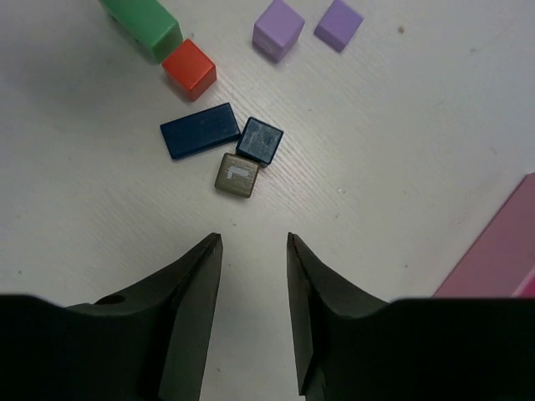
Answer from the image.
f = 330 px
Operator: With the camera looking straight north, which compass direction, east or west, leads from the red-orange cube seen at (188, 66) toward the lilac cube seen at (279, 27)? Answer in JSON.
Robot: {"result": "east"}
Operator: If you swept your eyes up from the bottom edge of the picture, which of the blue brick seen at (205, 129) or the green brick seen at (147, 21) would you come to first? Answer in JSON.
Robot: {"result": "the blue brick"}
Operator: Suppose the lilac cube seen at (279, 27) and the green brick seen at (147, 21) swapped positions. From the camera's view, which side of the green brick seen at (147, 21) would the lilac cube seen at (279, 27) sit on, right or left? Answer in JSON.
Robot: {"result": "left"}
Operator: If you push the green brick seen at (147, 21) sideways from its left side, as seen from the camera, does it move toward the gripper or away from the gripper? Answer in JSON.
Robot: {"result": "toward the gripper"}
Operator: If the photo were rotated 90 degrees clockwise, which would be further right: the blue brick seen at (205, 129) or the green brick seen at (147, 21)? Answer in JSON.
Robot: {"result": "the green brick"}
